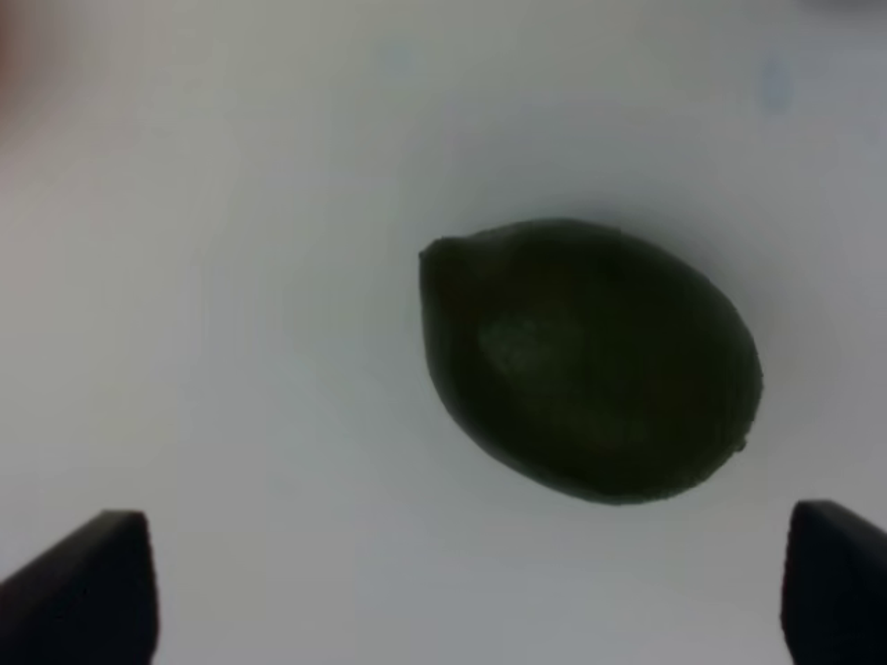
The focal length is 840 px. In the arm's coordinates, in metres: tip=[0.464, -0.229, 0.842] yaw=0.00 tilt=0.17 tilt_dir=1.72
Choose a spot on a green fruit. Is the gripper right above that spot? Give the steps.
Green fruit: at (589, 360)
Where the gripper would land: (455, 397)
Offset right in the image ~ 0.028 m
Offset up in the image ~ 0.011 m
Image right, in the arm's axes = (cos(yaw), sin(yaw)) = (cos(0.00), sin(0.00)) = (1.000, 0.000)
Image up, in the arm's axes = (-sin(yaw), cos(yaw)) = (0.000, 1.000)
Move = offset right * image right + offset up * image up = 0.028 * (1.000, 0.000) + 0.011 * (0.000, 1.000) = (0.028, 0.011) m
New position = tip + move = (0.464, -0.229) + (0.028, 0.011) = (0.492, -0.218) m
Distance to move = sqrt(0.028**2 + 0.011**2) = 0.030 m
Lined up (within 0.02 m)? 0.030 >= 0.02, so no
